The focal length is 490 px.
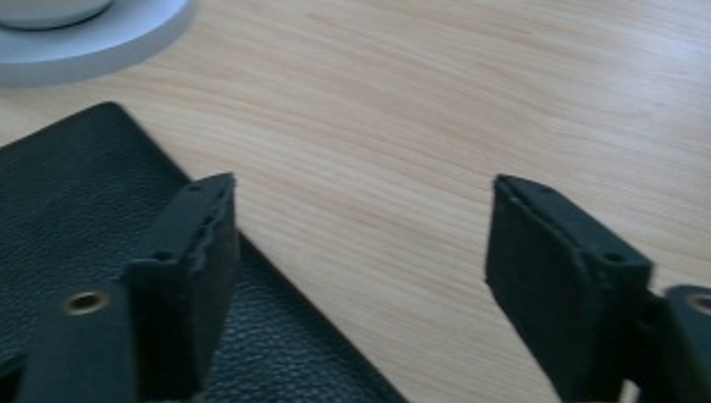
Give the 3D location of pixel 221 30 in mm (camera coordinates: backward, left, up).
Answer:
(-298, 84, 108)

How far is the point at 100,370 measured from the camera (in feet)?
0.177

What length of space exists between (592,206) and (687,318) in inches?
6.99

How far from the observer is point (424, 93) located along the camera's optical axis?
0.900ft

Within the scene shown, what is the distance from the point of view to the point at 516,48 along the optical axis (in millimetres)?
319

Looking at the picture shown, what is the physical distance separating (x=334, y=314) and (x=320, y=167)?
0.245 ft

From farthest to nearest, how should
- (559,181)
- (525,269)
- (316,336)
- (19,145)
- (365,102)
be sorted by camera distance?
(365,102) > (559,181) > (19,145) > (316,336) > (525,269)

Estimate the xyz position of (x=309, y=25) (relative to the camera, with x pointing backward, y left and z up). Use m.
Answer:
(-0.312, 0.030, 0.115)

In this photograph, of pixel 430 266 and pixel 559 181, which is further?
pixel 559 181

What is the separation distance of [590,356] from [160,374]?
0.063 meters

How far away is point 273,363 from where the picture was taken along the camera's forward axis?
144 millimetres

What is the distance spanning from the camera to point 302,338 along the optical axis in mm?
150

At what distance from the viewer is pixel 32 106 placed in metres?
0.233

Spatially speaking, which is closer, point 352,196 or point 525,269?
point 525,269

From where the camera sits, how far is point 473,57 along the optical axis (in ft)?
1.007

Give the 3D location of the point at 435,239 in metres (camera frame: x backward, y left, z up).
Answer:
(-0.206, -0.032, -0.016)

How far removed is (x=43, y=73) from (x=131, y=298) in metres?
0.230

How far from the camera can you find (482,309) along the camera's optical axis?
7.34 inches

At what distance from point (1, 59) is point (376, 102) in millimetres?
196

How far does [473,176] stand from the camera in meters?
0.234

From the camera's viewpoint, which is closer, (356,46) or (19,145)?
(19,145)

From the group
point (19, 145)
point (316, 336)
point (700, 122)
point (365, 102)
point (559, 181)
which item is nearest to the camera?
point (316, 336)

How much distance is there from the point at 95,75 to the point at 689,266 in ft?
0.974
